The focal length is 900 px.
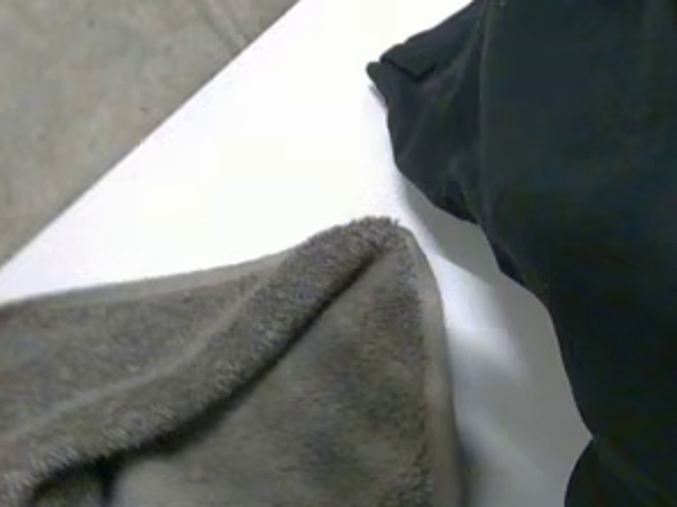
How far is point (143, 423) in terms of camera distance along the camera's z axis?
31.5cm

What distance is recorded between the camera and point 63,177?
0.628m

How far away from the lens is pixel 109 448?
313mm

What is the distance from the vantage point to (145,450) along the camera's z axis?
1.042ft

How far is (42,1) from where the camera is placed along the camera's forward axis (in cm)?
58.6

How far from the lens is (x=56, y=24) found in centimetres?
59.5

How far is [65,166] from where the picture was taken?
62.7 centimetres

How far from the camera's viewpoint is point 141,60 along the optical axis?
63.1 cm

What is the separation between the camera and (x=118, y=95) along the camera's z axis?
63.0 centimetres
